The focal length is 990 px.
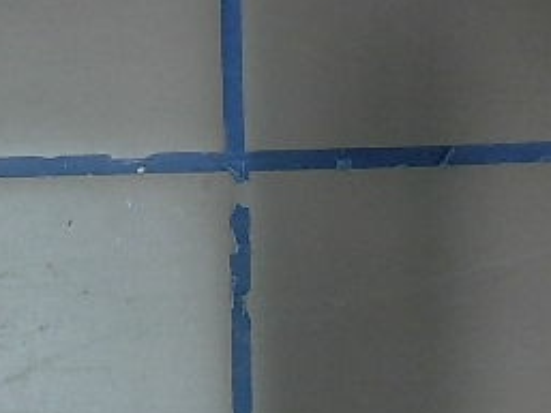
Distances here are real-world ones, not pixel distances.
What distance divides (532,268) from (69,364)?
0.238 m

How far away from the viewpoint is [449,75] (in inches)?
19.34

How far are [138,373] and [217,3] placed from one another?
0.190m

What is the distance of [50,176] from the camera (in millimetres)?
484

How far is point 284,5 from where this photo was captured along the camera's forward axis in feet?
1.575

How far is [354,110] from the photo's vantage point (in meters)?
0.490

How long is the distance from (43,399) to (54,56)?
0.175m

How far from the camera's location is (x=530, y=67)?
1.619ft

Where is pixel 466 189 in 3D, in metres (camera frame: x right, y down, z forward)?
(0.093, -0.008, 0.501)

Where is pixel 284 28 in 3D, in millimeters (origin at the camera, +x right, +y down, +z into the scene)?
(4, -85, 482)

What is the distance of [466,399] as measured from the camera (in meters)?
0.517

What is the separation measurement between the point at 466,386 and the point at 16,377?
231 mm

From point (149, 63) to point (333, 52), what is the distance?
0.089 m

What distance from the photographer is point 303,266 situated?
1.643 ft

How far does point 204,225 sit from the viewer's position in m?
0.494

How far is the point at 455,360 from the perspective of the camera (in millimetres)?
514

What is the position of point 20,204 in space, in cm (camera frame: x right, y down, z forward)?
(-12.7, -0.1, 48.5)

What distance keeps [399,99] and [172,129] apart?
111mm
